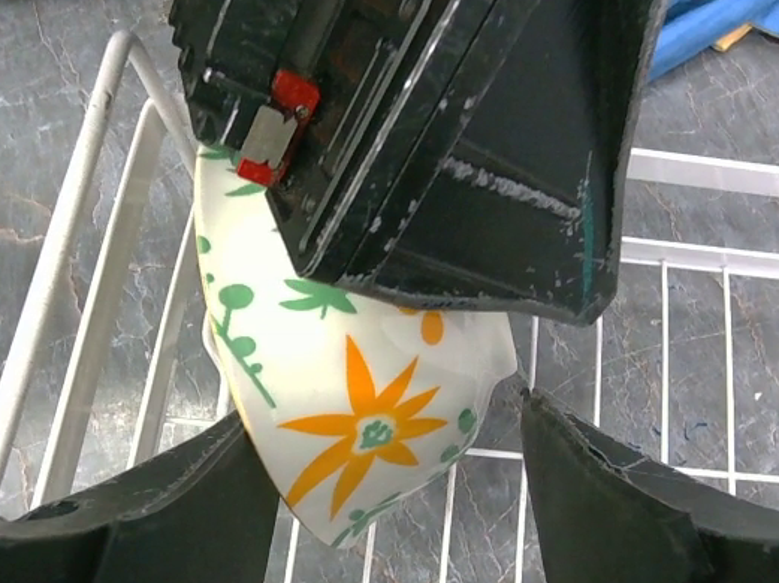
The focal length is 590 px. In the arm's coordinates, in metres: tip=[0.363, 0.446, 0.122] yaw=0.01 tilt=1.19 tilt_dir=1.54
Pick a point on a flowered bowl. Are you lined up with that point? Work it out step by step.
Flowered bowl: at (362, 395)
Spot straight below the gripper: (403, 404)
Error right in the image ≈ -0.012 m
Error up in the image ≈ -0.005 m
Image right, in the arm's axes = (cos(yaw), sin(yaw)) = (cos(0.01), sin(0.01)) = (1.000, 0.010)
Image up, in the arm's axes = (-sin(yaw), cos(yaw)) = (-0.010, 1.000)
Move = error right × image right + error up × image up = -0.012 × (1.000, 0.010) + (-0.005) × (-0.010, 1.000) = (-0.012, -0.005) m
New position = tip + move = (0.363, 0.446) + (-0.012, -0.005) = (0.351, 0.441) m
Distance to move = √((-0.012)² + (-0.005)²) = 0.013 m
Lined up (within 0.02 m)? 0.013 < 0.02, so yes
